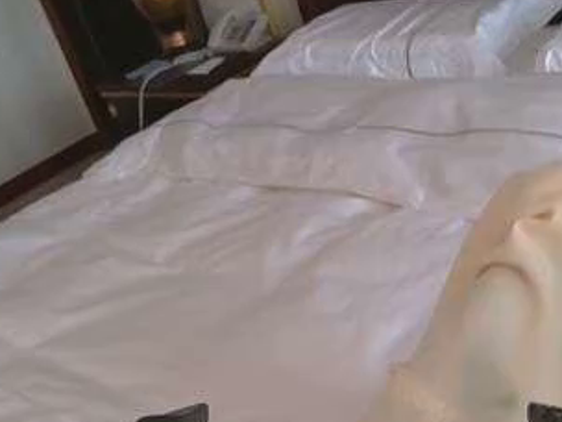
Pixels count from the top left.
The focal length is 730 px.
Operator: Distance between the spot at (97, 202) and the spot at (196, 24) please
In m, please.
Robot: Close to 1.31 m.
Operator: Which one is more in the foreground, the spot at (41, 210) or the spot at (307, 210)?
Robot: The spot at (307, 210) is the nearer one.
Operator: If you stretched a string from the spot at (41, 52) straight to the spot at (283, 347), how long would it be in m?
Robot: They're about 3.22 m apart.
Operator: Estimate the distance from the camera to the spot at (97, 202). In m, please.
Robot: Estimated at 1.72 m.
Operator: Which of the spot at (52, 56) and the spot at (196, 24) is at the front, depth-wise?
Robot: That would be the spot at (196, 24).
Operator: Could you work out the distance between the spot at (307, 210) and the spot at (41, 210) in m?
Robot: roughly 0.75 m
